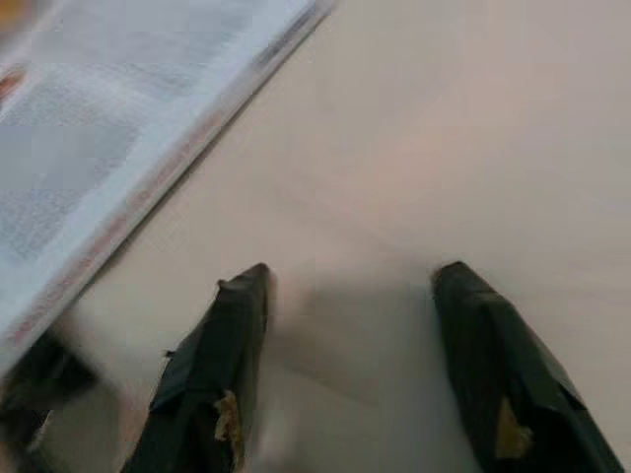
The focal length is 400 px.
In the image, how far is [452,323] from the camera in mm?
87

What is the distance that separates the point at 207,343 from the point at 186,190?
0.077m

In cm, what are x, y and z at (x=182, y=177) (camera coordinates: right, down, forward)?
(-4.6, -1.8, 14.0)

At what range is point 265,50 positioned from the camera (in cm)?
14.9

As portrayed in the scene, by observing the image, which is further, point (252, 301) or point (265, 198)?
point (265, 198)

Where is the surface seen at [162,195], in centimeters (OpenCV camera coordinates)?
(-5.1, -1.2, 13.5)

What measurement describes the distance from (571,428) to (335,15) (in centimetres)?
15.3

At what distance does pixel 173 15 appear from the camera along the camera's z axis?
17.4 centimetres

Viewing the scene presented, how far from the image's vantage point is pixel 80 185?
13.7 centimetres

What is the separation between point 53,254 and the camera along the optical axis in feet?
0.413

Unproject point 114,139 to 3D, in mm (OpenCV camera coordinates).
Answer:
(-72, -33, 145)

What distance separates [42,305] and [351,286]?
9.2 cm

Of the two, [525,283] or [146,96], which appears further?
[146,96]

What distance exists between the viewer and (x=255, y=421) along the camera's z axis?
0.321 feet

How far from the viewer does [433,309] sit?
0.102 metres

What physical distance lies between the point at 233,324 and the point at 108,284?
2.82 inches

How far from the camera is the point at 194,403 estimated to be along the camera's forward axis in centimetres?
6.3

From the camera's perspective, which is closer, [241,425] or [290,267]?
[241,425]

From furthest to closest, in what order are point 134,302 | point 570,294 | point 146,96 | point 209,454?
point 146,96, point 134,302, point 570,294, point 209,454

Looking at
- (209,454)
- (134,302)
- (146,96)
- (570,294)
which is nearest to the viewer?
(209,454)

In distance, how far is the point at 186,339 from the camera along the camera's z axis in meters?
0.076

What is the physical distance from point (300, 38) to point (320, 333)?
112 mm

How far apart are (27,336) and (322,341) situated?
0.290 feet
